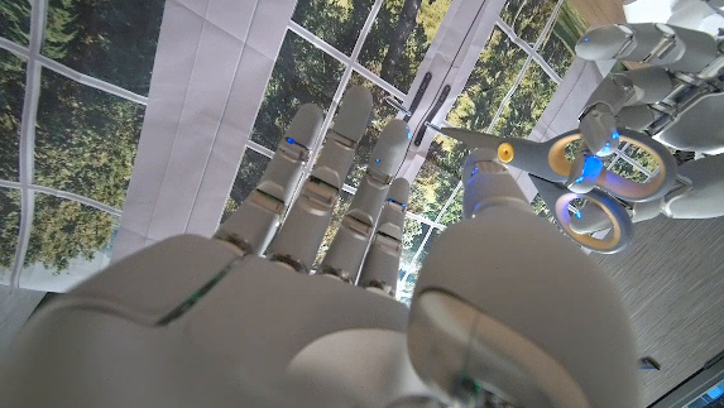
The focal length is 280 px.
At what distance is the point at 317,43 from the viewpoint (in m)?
0.478

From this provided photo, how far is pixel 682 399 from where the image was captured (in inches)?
52.11

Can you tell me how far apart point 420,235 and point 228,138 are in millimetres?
453

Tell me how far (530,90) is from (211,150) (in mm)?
661

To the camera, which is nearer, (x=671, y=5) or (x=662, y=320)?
(x=671, y=5)

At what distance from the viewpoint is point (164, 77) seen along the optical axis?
0.446 m

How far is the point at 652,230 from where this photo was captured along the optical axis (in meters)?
1.380

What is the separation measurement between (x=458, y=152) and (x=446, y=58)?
18.0 cm

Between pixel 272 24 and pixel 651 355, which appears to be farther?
pixel 651 355

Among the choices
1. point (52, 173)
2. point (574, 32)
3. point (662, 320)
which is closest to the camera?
point (52, 173)

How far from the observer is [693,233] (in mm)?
1296

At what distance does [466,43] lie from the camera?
53.2cm

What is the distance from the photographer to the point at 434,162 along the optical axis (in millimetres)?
610

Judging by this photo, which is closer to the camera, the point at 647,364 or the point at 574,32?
the point at 574,32

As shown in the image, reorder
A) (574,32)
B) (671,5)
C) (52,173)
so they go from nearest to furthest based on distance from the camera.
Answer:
(671,5) → (52,173) → (574,32)

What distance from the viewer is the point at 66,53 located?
0.403 m

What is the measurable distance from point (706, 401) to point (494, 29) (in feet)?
6.459

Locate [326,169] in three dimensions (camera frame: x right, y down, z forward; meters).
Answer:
(-0.015, -0.013, 0.122)

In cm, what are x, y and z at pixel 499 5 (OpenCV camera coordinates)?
(25.7, -34.1, 52.0)

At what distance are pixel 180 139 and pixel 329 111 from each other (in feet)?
0.847

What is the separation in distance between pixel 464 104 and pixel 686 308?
1707 millimetres

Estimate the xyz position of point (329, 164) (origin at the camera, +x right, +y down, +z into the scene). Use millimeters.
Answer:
(-14, -16, 124)

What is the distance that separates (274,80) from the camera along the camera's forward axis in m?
0.489
